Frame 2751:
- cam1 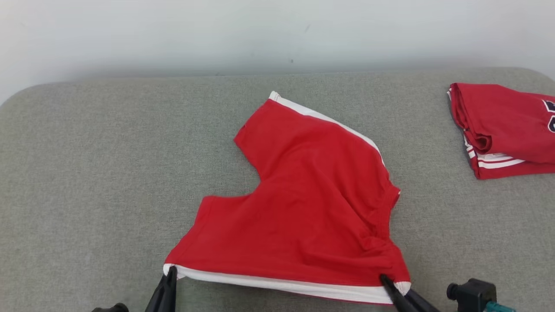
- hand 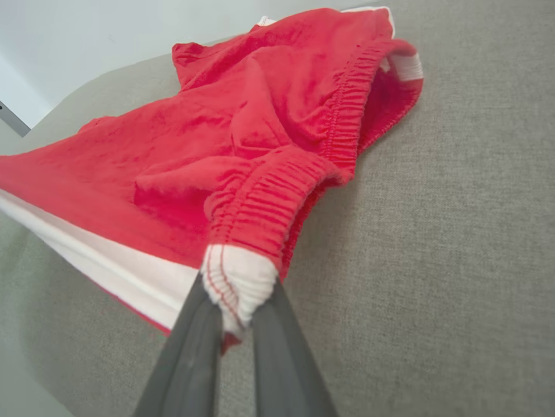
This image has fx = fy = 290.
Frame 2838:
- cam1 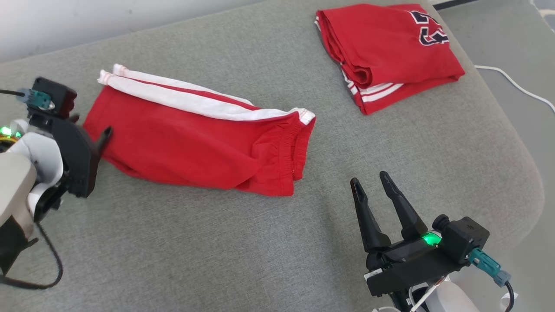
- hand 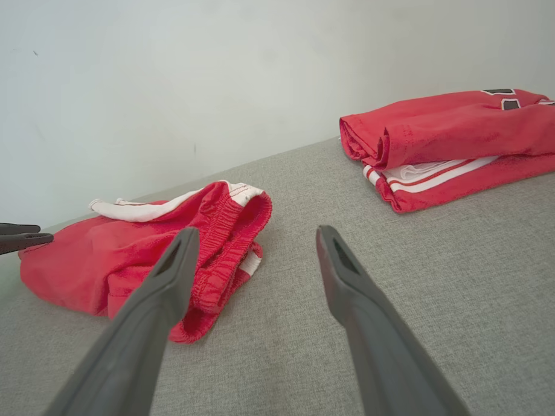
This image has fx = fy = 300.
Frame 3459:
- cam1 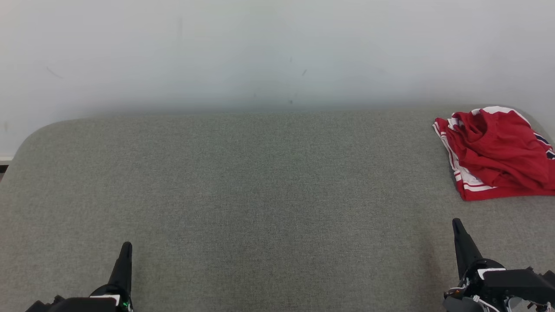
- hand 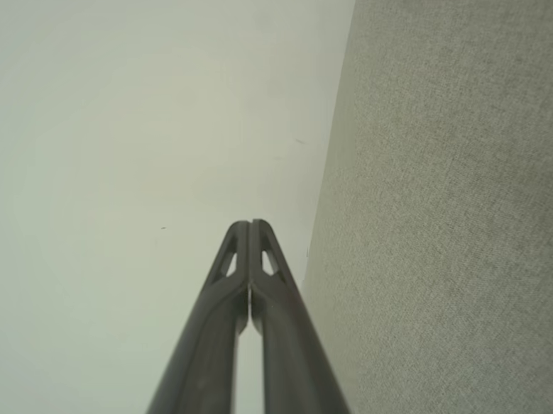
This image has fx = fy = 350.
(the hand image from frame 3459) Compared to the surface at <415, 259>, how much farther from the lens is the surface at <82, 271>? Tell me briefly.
0.360 m.
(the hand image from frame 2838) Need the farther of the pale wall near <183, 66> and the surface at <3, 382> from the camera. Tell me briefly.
The pale wall near <183, 66> is the farther one.
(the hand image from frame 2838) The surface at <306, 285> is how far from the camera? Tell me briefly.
Somewhere near 0.211 m.
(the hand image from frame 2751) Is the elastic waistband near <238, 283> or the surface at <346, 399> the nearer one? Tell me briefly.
Should be the elastic waistband near <238, 283>.
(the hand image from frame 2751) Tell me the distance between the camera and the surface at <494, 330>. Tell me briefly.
Approximately 0.113 m.
